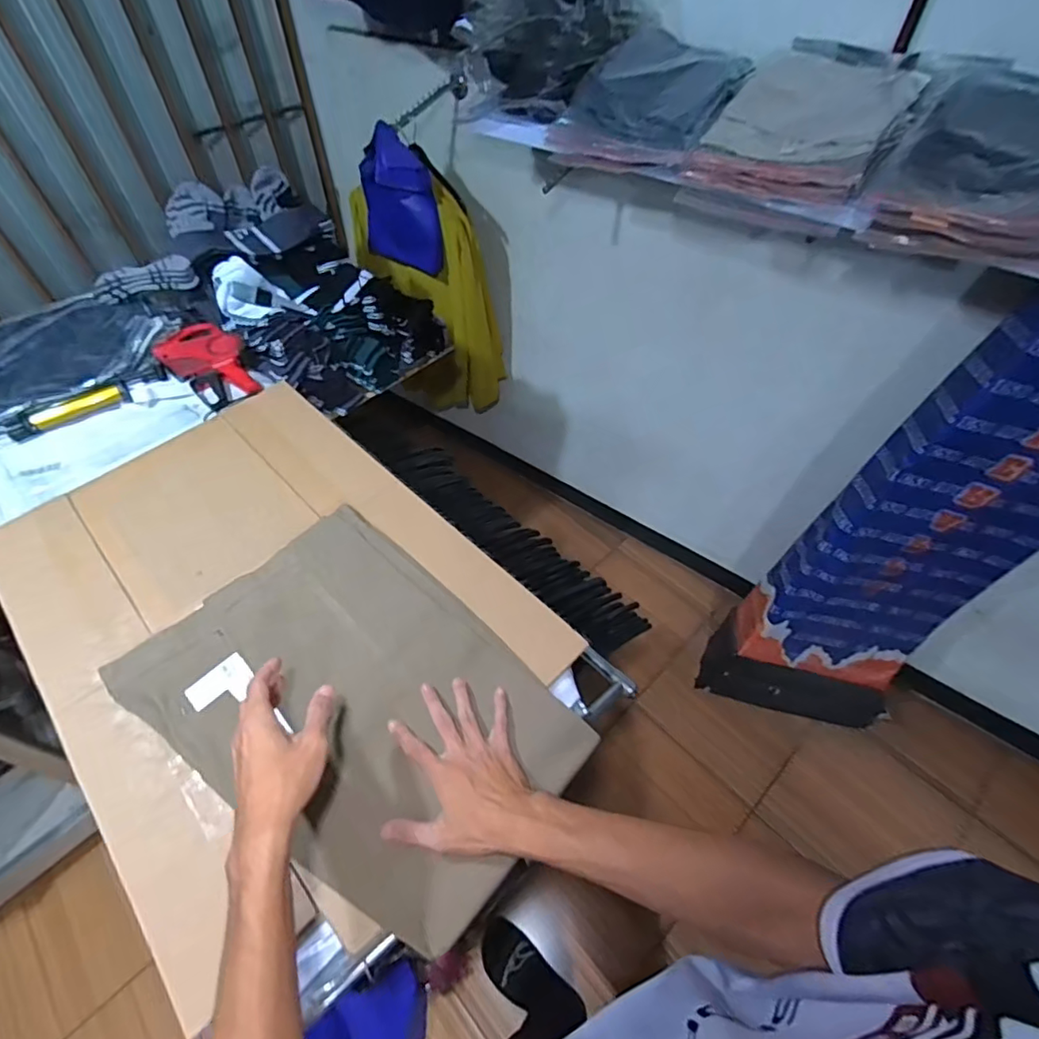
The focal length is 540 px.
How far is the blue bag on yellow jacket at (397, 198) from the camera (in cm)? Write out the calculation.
Edges: (392, 125), (407, 267)
Actual size across the line of sight ≈ 38.5 cm
Size in the image = √((407 − 392)² + (267 − 125)²) = 143 px
Distance = focal length × actual size / size in the image = 540 × 38.5 / 143 = 145.4 cm
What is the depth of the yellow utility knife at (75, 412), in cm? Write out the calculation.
Edges: (6, 432), (128, 388)
Actual size across the line of sight ≈ 22.5 cm
Size in the image = √((128 − 6)² + (432 − 388)²) = 130 px
Distance = focal length × actual size / size in the image = 540 × 22.5 / 130 = 93.5 cm
